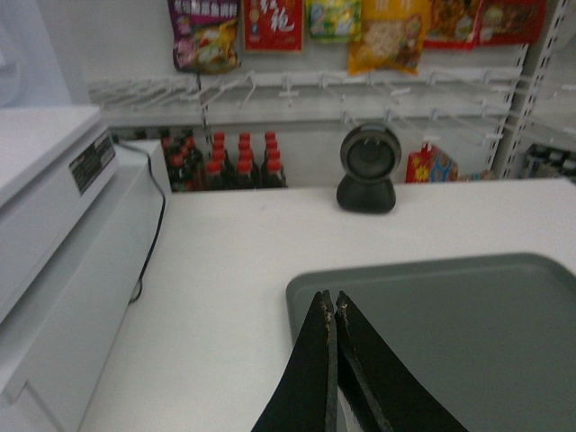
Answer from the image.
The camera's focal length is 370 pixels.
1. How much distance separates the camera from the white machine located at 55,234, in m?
From the viewpoint of this photo, the white machine located at 55,234 is 0.301 metres away.
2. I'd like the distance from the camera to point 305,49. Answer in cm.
The distance from the camera to point 305,49 is 92.8 centimetres.
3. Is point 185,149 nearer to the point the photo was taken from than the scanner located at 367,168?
No
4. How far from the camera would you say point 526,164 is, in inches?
The estimated depth of point 526,164 from the camera is 44.2 inches.
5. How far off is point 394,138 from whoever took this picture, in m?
From the viewpoint of this photo, point 394,138 is 0.547 metres away.
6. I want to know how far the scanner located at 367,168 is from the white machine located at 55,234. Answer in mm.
A straight line from the scanner located at 367,168 to the white machine located at 55,234 would be 414 millimetres long.
